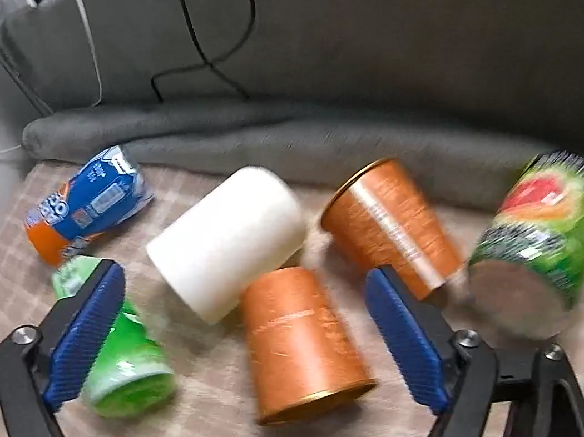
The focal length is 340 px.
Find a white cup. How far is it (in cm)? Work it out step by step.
Location: (247, 225)
Edge pixels: (174, 290), (291, 191)
Apparent span = sqrt((291 - 174)^2 + (290 - 191)^2) = 153 px
Real span: about 9.4 cm
Distance from the camera = focal length * real span / apparent span = 340 * 9.4 / 153 = 20.9 cm
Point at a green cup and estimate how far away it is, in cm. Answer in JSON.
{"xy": [130, 376], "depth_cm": 16.8}
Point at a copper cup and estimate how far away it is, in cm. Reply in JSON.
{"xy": [306, 368], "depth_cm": 14.4}
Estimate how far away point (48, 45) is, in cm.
32.7
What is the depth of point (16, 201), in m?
0.399
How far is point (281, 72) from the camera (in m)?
0.259
